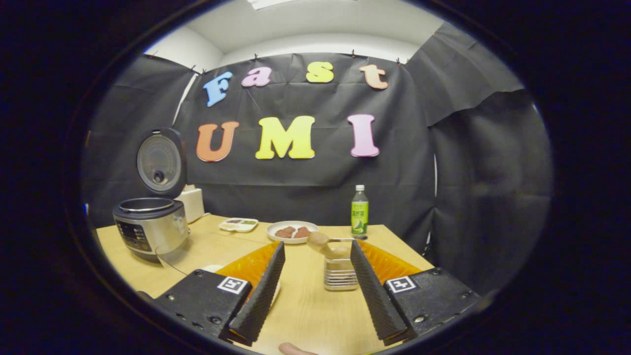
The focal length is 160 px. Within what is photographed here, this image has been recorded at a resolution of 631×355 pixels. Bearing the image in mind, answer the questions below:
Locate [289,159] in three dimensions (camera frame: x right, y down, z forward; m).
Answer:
(-0.148, -0.140, 0.871)

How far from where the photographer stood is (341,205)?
83.9cm

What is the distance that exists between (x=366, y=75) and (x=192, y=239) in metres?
1.45

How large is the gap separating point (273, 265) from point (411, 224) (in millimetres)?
934

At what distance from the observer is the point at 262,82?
2.909 feet

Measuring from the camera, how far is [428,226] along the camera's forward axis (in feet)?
2.52

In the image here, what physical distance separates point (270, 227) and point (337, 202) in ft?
1.31

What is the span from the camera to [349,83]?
878mm

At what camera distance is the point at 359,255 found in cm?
11.7

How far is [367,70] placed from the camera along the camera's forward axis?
87.0cm

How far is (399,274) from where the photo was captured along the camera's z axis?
0.08m

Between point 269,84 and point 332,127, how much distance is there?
0.60 meters

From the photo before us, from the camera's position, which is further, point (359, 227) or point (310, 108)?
point (310, 108)

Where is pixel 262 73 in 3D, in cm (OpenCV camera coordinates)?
(-40.8, -92.7, 88.7)

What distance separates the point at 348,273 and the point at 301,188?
63.8cm

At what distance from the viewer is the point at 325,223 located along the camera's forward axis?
842 millimetres

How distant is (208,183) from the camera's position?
2.705 ft

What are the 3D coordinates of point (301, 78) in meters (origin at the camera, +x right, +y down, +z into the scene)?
(-0.099, -0.816, 0.890)

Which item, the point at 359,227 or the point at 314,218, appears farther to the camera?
the point at 314,218

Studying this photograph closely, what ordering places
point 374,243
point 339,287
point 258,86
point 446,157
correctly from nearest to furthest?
1. point 339,287
2. point 374,243
3. point 446,157
4. point 258,86

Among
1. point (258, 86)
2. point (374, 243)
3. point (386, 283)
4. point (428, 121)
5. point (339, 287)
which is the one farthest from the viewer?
point (258, 86)

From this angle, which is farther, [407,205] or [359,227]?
[407,205]

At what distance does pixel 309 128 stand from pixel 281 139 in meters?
0.18
